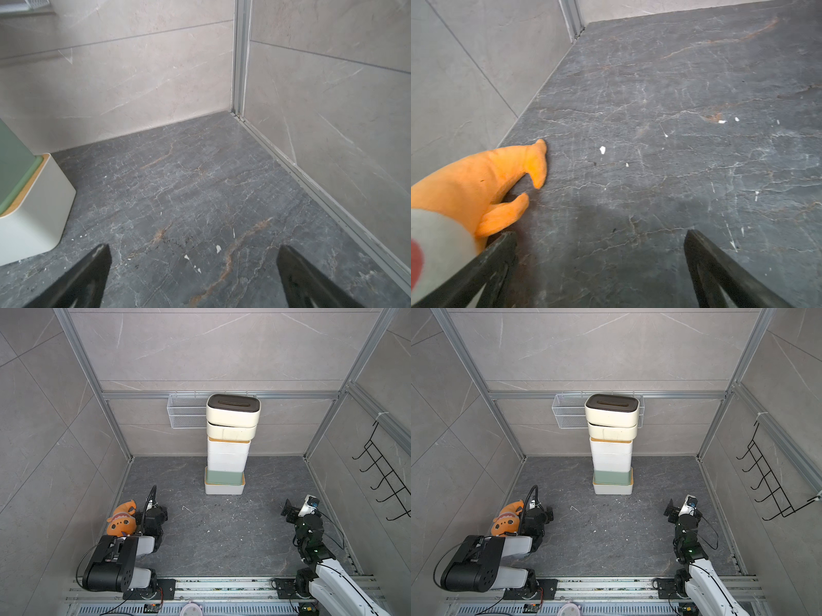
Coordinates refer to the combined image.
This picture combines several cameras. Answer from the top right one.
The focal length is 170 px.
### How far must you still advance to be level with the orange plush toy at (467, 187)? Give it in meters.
0.048

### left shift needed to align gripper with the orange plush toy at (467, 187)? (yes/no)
yes

